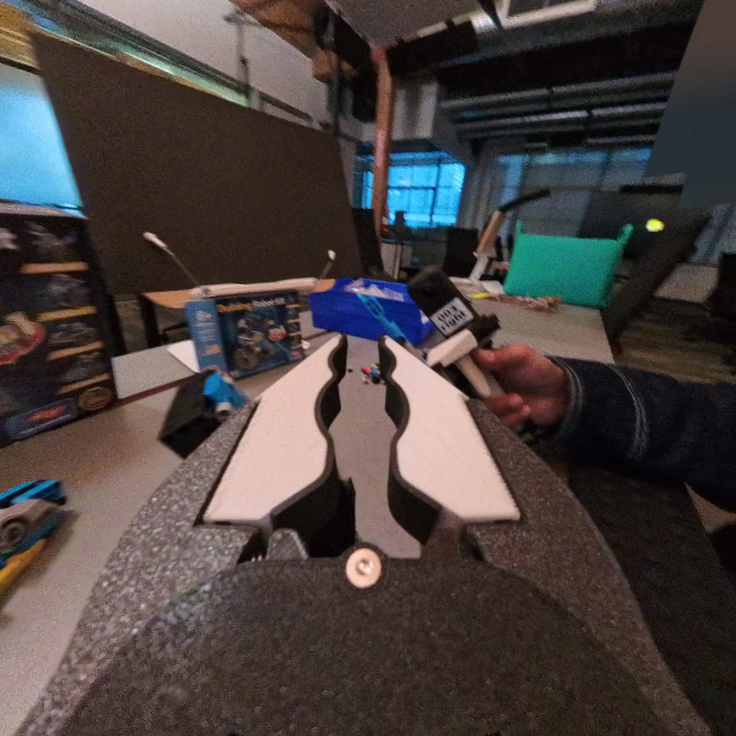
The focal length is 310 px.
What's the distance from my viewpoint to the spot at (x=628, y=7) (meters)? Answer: 2.314 meters.
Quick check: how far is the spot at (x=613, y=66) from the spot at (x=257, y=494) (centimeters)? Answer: 589.5 centimeters.
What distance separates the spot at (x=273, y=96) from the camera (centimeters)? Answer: 392.3 centimeters.
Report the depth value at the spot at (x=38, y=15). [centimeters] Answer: 259.2 centimeters.
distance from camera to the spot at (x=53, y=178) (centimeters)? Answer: 286.8 centimeters.
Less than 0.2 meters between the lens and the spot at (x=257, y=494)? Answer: Yes.
